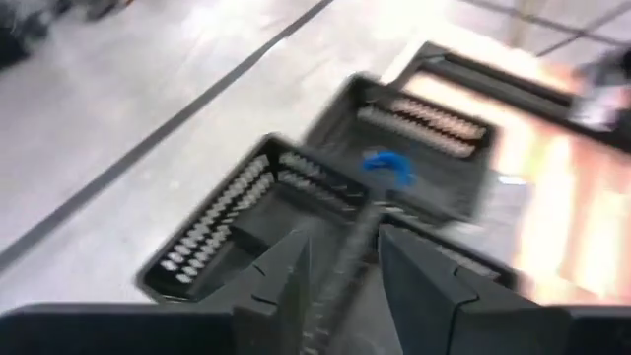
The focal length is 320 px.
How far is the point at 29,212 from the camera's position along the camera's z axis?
1.30 metres

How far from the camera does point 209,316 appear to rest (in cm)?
3.5

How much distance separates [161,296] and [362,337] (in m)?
0.15

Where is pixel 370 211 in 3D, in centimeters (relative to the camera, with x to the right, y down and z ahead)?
(4.0, 2.3, 24.5)

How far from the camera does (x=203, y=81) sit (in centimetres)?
170.3

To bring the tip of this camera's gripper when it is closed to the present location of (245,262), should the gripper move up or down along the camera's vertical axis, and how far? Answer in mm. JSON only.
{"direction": "down", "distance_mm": 52}

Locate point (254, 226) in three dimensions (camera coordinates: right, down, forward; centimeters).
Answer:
(-5.3, 3.8, 27.1)

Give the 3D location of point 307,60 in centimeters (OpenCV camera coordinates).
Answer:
(-5.5, -60.4, 160.4)

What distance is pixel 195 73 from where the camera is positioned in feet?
5.70

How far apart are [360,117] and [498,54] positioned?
1.487ft

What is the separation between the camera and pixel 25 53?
183.2 cm

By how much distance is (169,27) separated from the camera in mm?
1978

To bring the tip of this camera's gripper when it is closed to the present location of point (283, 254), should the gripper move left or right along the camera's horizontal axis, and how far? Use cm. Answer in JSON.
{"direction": "left", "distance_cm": 1.9}

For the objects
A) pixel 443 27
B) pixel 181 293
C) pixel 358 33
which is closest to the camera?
pixel 181 293

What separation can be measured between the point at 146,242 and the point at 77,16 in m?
1.84

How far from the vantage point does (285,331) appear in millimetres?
64

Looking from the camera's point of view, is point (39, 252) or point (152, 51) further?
point (152, 51)

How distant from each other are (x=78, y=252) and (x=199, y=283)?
46.91 inches

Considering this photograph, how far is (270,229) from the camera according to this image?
0.934 feet

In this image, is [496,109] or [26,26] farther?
[26,26]

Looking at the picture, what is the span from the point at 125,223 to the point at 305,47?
1179 millimetres

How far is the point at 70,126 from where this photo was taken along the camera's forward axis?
1.54 metres

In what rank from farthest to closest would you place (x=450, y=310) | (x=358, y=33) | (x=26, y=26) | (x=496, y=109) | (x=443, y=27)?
1. (x=26, y=26)
2. (x=358, y=33)
3. (x=443, y=27)
4. (x=496, y=109)
5. (x=450, y=310)

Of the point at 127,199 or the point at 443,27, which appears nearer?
the point at 443,27

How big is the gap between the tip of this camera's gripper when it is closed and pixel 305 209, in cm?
19.0

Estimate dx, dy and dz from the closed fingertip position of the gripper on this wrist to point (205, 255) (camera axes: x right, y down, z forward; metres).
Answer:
(-0.106, 0.045, 0.162)

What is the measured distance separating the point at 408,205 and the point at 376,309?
0.09 metres
